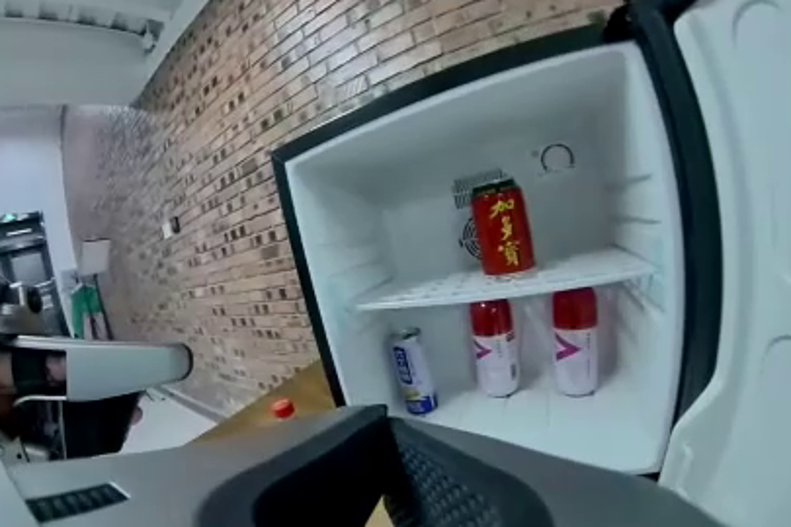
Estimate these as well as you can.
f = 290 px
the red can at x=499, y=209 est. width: 6 cm
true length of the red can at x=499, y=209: 10 cm
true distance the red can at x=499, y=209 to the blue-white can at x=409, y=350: 24 cm
